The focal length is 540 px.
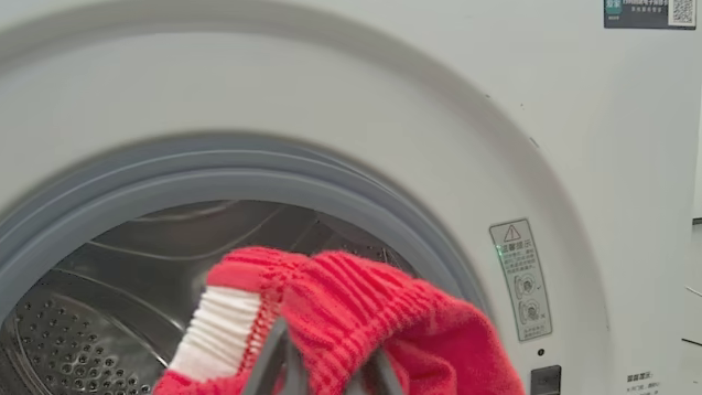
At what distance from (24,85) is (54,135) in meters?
0.02

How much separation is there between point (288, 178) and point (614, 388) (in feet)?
0.78

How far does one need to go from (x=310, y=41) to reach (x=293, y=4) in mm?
18

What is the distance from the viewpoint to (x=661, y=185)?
304 mm

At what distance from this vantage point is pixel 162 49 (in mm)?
230

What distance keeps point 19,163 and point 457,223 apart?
211 millimetres

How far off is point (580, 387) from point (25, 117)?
332 mm

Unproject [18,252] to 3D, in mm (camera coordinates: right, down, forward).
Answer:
(-148, 24, 232)

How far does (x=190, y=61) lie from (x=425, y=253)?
15.3 cm

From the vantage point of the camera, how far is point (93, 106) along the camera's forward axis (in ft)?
0.75

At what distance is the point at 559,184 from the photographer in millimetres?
295

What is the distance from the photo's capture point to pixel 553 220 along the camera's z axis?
0.986 feet

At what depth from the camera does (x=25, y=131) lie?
224 mm

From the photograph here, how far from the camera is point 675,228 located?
30.9 cm

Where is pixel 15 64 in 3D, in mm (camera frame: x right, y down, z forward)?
(-132, -52, 214)

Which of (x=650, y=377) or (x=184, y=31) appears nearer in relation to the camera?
(x=184, y=31)

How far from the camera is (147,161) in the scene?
0.24m

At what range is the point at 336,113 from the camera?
259 mm

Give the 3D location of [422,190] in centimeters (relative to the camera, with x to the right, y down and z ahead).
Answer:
(3.7, -0.3, 28.4)

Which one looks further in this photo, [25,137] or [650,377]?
[650,377]
